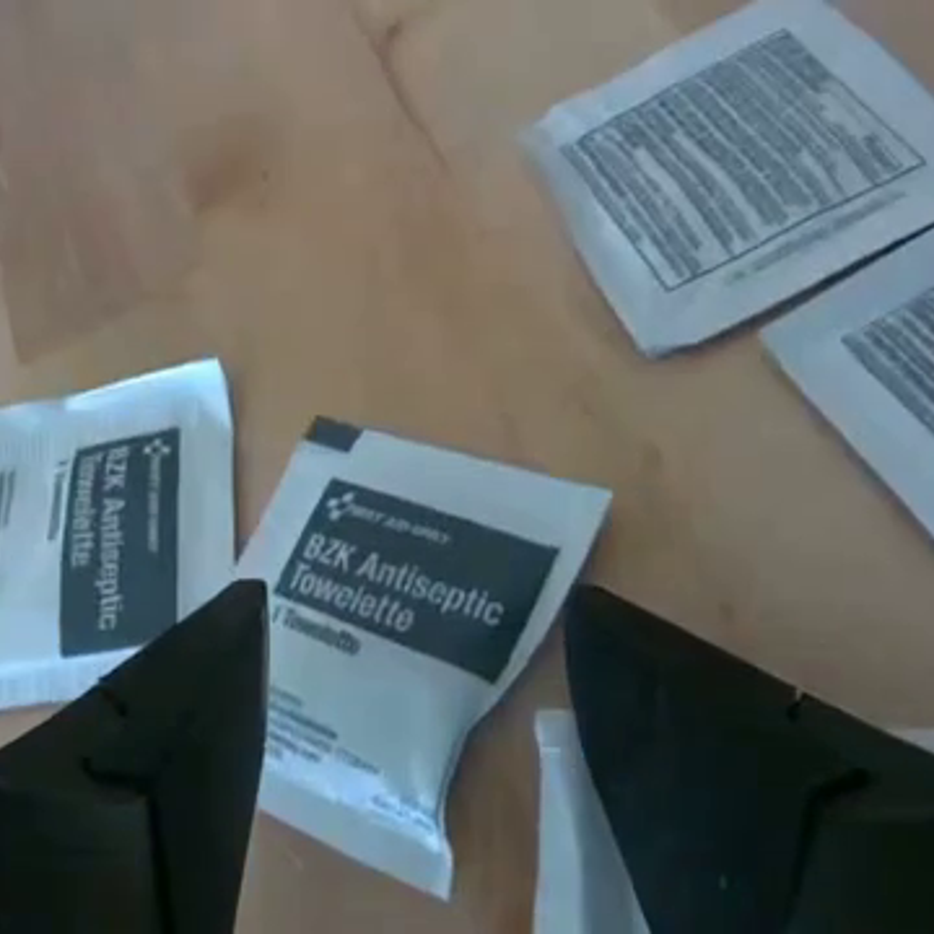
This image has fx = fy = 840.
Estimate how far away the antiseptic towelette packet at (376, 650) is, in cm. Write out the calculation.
Physical span ~ 5.6 cm
Opposite edges: (301, 832), (458, 453)
Span in pixels = sqrt((458 - 301)**2 + (832 - 453)**2) = 410 px
Depth = focal length * physical span / span in pixels = 840 * 5.6 / 410 = 11.5 cm
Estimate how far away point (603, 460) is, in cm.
11.7
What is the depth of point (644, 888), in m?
0.09
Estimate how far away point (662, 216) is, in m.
0.13
